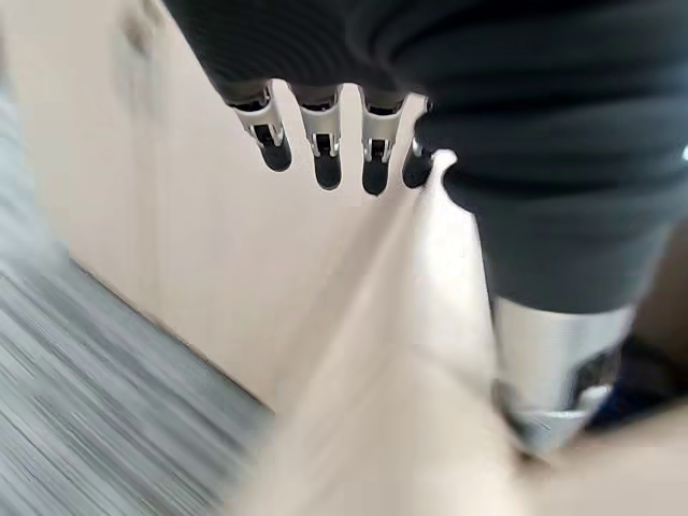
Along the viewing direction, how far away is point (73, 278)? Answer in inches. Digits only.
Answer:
34.0
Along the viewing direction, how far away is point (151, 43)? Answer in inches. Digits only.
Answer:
16.6
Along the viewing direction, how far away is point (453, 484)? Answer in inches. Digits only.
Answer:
5.3
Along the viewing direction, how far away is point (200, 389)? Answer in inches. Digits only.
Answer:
31.2
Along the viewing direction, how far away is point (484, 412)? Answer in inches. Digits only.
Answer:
5.4
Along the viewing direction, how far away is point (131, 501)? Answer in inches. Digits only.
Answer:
24.2
